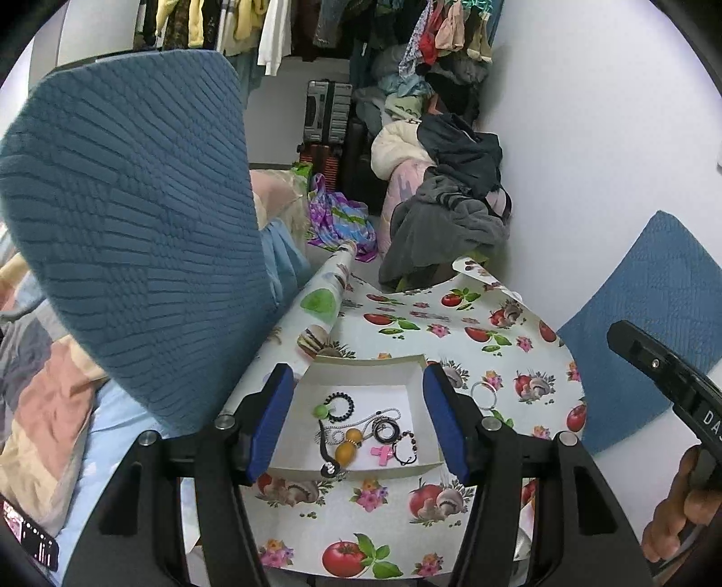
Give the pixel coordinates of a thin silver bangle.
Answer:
[484,394]

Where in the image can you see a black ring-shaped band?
[386,430]

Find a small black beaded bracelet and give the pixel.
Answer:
[341, 401]

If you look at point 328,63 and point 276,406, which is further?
point 328,63

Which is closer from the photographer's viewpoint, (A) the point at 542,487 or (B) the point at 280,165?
(A) the point at 542,487

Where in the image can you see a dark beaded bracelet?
(404, 449)

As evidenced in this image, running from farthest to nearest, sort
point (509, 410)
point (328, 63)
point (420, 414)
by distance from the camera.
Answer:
point (328, 63)
point (509, 410)
point (420, 414)

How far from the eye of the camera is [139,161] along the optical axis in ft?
0.524

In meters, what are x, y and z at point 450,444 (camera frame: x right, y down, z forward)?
(0.031, 0.049, 0.079)

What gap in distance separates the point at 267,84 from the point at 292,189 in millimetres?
1746

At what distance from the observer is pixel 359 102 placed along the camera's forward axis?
133.1 cm

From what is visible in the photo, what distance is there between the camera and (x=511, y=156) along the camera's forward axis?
0.998m

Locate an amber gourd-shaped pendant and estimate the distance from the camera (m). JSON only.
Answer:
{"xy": [348, 444], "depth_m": 0.391}

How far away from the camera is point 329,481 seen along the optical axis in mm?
363

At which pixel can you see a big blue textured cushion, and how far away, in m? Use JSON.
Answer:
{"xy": [131, 235], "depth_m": 0.174}

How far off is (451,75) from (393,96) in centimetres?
35.7

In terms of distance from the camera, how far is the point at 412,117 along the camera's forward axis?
3.926ft

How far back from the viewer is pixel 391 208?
1.258 meters

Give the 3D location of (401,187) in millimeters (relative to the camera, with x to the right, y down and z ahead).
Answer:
(195, -497, 1163)

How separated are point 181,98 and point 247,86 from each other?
61.63 inches

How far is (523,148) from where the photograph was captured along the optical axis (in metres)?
0.901

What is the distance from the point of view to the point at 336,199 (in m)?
1.569

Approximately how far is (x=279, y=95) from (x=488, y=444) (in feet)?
7.777
